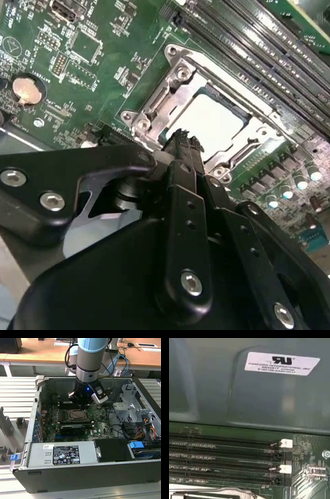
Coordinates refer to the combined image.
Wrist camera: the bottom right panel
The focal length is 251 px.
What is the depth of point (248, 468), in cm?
20.9
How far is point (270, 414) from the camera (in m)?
0.18
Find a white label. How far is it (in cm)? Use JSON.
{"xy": [282, 363], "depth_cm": 10.9}
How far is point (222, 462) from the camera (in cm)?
21.0
